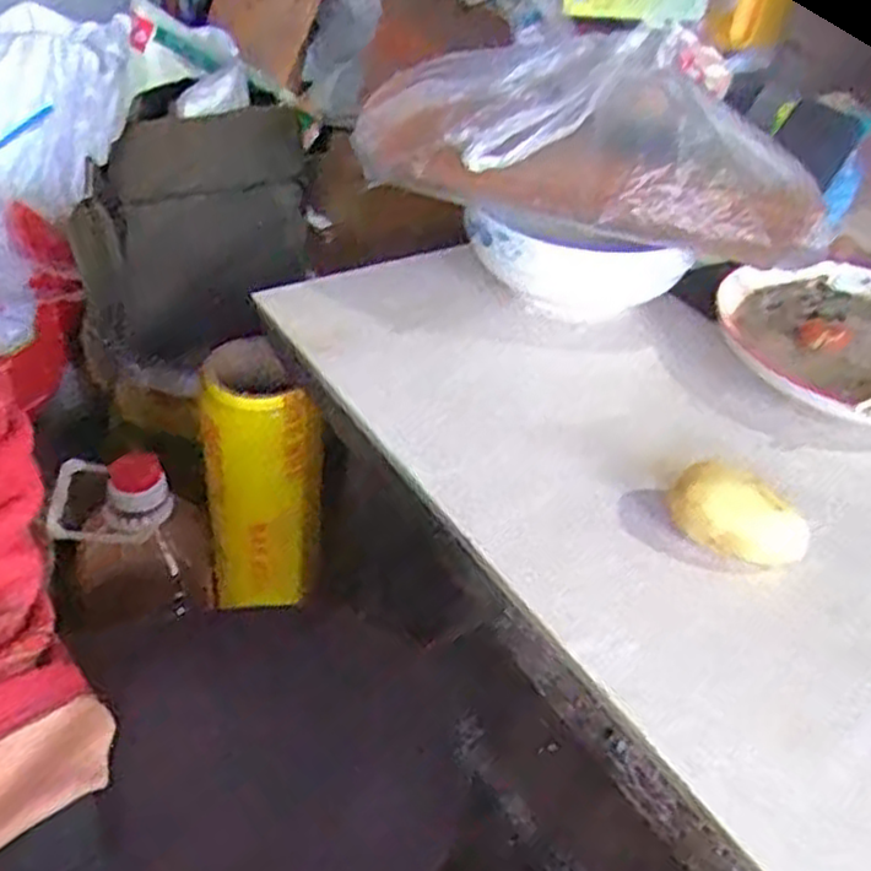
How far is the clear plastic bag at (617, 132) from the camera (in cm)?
60.8
